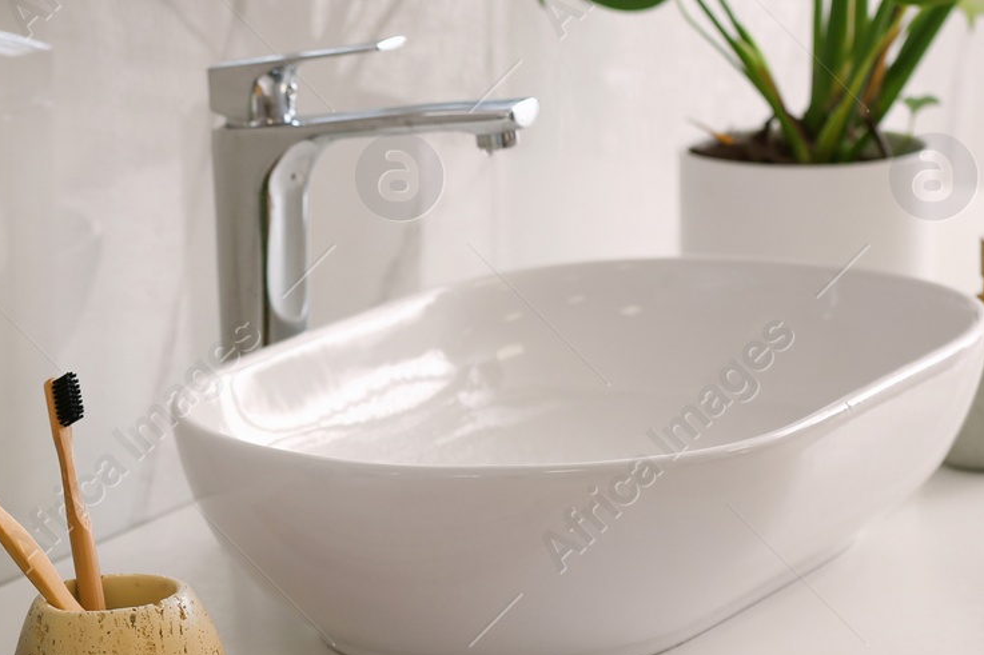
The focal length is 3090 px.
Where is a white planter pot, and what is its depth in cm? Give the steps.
Pixel: (824, 210)
Opposite edges: (684, 212), (961, 210)
Span in the image = √((961 - 684)² + (212 - 210)²) = 277 px
Actual span ≈ 20.8 cm
Depth = focal length · actual span / span in the image = 3090 · 20.8 / 277 = 232.0 cm
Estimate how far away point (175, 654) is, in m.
1.524
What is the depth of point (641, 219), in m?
2.584
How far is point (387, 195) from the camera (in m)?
2.211
